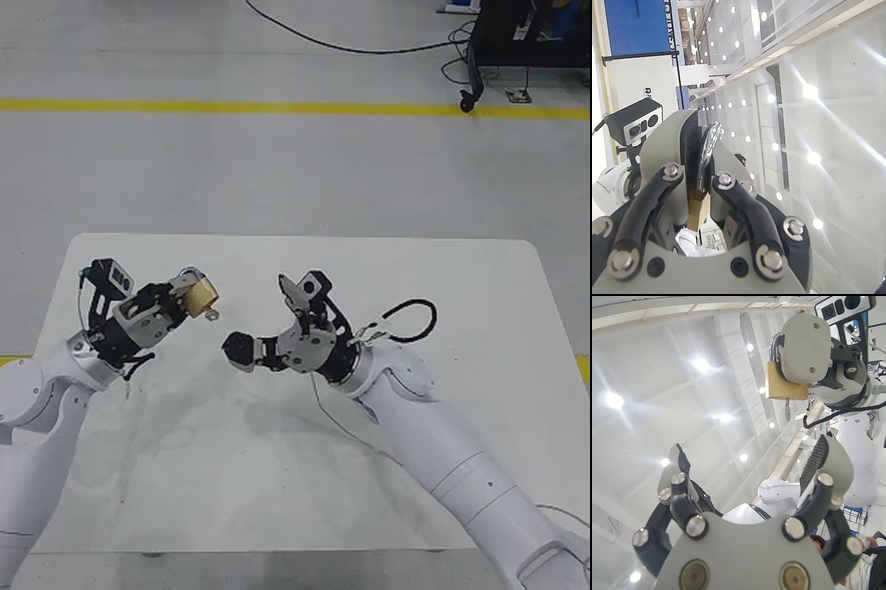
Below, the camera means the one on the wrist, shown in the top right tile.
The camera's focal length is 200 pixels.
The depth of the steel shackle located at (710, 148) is 0.128m.
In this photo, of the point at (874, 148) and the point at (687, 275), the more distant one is the point at (874, 148).
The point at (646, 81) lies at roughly 2.324m from the camera.
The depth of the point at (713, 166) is 0.120m.
